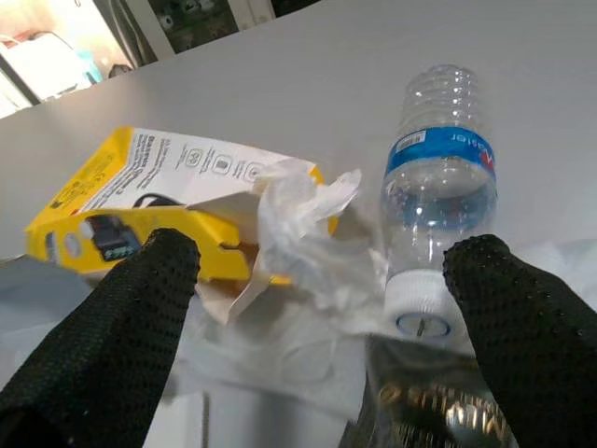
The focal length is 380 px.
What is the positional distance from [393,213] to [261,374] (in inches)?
3.60

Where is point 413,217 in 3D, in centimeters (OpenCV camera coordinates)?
(5.2, -0.3, 17.0)

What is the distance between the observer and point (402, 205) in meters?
0.173

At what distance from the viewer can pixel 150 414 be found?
0.071m

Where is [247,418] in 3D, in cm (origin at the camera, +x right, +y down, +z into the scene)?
(-2.0, 8.1, 15.6)

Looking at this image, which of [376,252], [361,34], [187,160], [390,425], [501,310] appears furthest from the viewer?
[361,34]

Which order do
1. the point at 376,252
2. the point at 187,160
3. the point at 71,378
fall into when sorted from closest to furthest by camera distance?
the point at 71,378 → the point at 376,252 → the point at 187,160

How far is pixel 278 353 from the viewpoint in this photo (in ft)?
0.531

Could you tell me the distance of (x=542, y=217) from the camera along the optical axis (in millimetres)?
184

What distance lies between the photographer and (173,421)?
0.158 meters

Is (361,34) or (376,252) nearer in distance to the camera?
(376,252)

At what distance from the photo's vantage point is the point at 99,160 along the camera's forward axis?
293mm

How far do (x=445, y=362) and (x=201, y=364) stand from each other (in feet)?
0.337

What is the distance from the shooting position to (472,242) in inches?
3.78

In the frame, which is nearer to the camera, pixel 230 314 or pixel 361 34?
pixel 230 314

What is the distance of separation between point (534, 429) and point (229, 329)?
12.9 cm

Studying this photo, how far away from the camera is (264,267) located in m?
0.159

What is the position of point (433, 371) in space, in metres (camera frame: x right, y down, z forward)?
(0.047, 0.052, 0.131)

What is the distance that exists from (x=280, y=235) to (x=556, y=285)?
0.323ft

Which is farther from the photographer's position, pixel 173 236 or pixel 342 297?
pixel 342 297

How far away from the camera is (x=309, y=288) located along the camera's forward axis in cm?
15.4

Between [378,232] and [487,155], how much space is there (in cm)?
6.1

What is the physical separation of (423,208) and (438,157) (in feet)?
0.078
